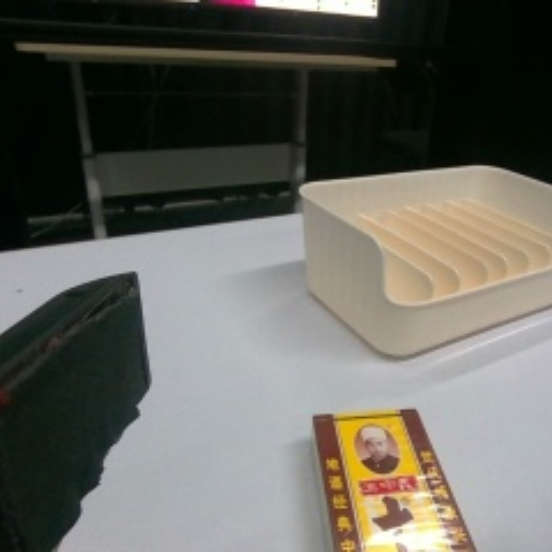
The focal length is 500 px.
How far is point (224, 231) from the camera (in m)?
0.546
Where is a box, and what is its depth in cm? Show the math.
Position in the image: (387, 493)
Edges: (321, 487), (447, 479)
Size in the image = √((447 − 321)² + (487 − 479)²) = 126 px
Real size ≈ 6.0 cm
Distance = focal length × real size ÷ size in the image = 500 × 6.0 ÷ 126 = 23.8 cm
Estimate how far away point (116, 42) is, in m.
1.021
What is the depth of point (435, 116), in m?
1.608
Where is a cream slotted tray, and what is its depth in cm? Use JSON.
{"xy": [445, 247], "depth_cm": 40.1}
